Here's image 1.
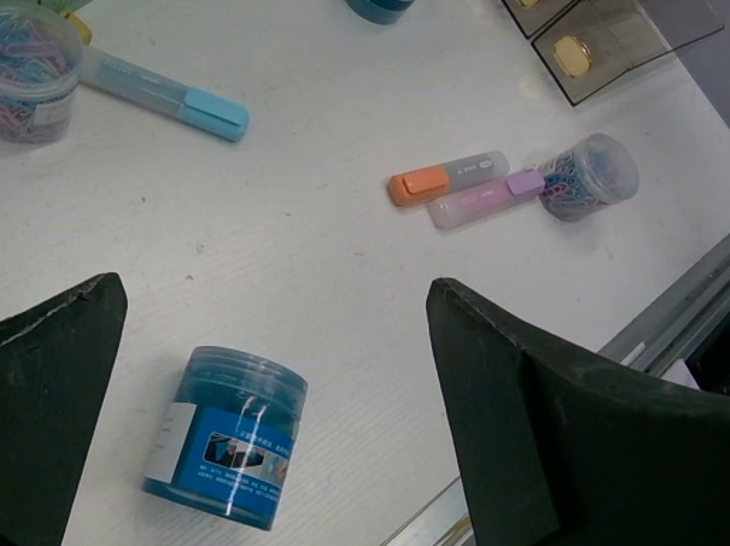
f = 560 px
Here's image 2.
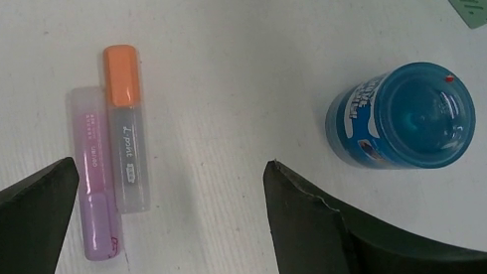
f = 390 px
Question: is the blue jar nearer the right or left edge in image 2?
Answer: right

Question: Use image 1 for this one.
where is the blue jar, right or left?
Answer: left

